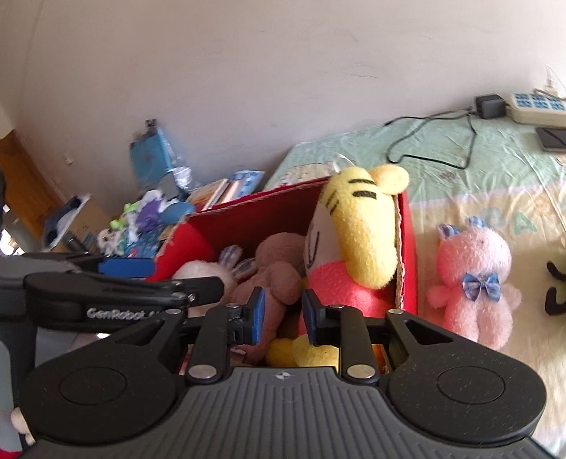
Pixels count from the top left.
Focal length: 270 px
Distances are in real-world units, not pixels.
Measure how far pixel (486, 110) and pixel (187, 219) are from each other. Round it. Answer: 60 centimeters
Ranking pixel (476, 184) and pixel (254, 301) by distance from the camera, which comes out farther? Answer: pixel (476, 184)
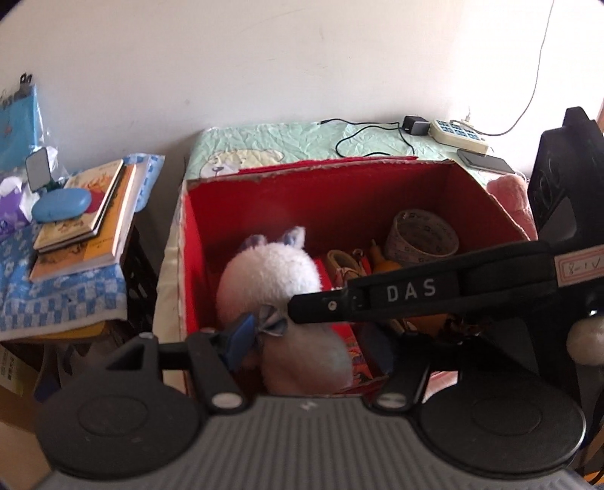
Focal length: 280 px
Measure how far pixel (76, 190) and pixel (109, 189) are from each other. Round it. Answer: 6 centimeters
Ranking pixel (242, 233) and pixel (128, 170) by distance from the camera, which comes out farther? Answer: pixel (128, 170)
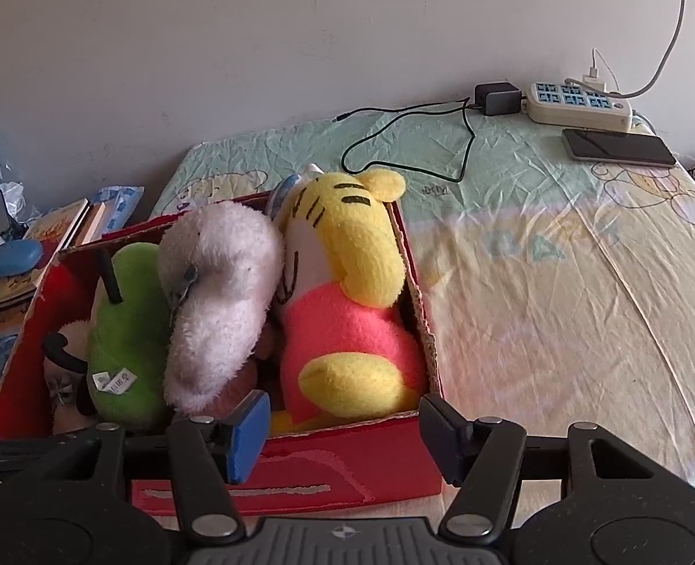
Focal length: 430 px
Measure how far pixel (36, 393) and pixel (124, 339) are from each other. Round it. Answer: 12 centimeters
Ranking pixel (69, 232) and pixel (124, 339) by distance from the camera, which comes out farther? Answer: pixel (69, 232)
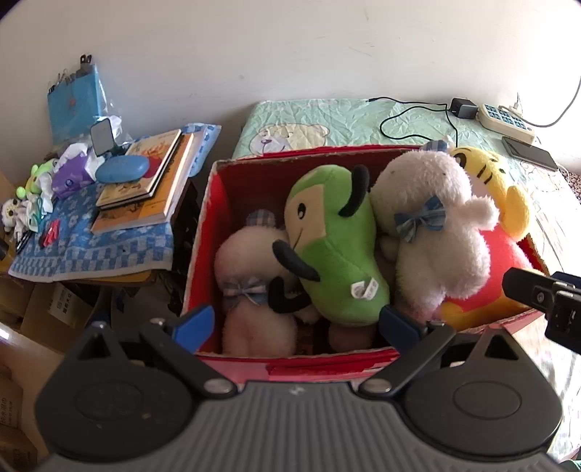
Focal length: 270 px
Measure how far pixel (157, 129) and pixel (181, 76) are from each other. Round it. Answer: 18 centimeters
Ranking pixel (157, 129) and pixel (157, 136) by distance from the camera, which comes out farther? Answer: pixel (157, 129)
